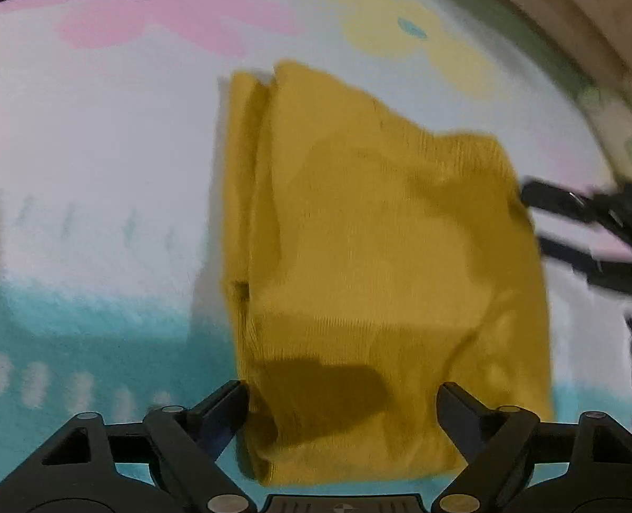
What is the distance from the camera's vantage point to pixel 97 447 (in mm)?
73

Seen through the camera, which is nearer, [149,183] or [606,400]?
[149,183]

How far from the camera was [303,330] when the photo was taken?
6.13 inches

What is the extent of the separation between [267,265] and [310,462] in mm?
81

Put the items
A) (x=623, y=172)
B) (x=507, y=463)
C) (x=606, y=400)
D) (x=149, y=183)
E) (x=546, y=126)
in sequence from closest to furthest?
(x=507, y=463) → (x=149, y=183) → (x=606, y=400) → (x=546, y=126) → (x=623, y=172)

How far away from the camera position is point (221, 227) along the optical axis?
0.17 metres

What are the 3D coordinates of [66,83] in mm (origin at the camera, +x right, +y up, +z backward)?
(-133, 96, -166)

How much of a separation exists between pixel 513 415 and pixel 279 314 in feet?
0.31

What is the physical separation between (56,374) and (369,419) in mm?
123

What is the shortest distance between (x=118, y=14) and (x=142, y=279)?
0.675 feet

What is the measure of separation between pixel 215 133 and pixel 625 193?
194 mm

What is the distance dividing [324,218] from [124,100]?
12.3 cm

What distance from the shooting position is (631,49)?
0.76 metres

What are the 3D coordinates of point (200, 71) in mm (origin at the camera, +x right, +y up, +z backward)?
(-69, 112, -212)

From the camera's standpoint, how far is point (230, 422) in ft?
0.39

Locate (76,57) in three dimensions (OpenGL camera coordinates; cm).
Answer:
(-13.9, 12.0, -17.7)

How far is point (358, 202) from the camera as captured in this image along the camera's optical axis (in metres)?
0.20

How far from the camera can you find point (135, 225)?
0.15 m

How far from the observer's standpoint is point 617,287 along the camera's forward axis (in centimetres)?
18.4

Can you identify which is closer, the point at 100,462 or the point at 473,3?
the point at 100,462

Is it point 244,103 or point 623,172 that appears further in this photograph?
point 623,172

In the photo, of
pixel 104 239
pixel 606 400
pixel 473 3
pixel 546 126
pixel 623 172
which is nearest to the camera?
pixel 104 239

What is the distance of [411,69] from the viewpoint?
0.35 meters
